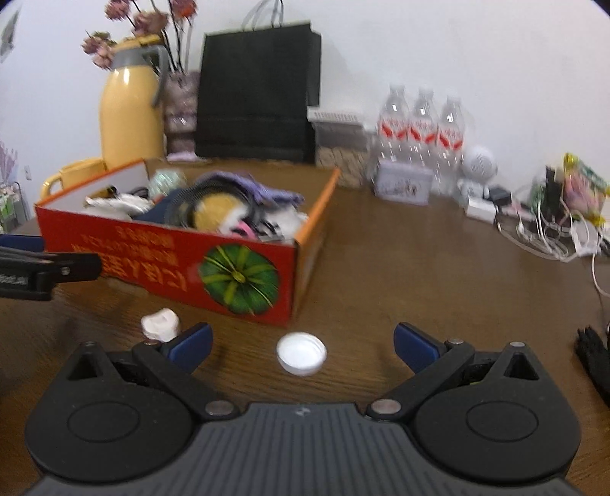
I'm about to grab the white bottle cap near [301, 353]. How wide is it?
Close to 31mm.
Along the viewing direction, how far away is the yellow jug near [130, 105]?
It's 404mm away.
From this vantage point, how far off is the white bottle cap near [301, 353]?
Approximately 173mm.
